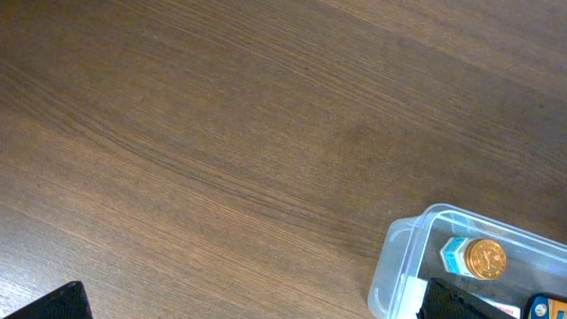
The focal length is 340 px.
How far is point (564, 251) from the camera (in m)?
0.300
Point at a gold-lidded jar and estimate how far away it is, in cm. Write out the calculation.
Pixel: (485, 251)
Edge pixels: (464, 259), (506, 259)
Size in pixels = 506 − 464 = 42 px
Real size ≈ 4.2 cm
Distance from the camera = focal length × real size / size in pixels = 340 × 4.2 / 42 = 34.0 cm
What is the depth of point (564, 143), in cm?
42.1
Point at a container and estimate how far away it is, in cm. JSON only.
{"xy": [412, 260], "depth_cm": 29.7}
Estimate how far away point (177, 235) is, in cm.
38.6
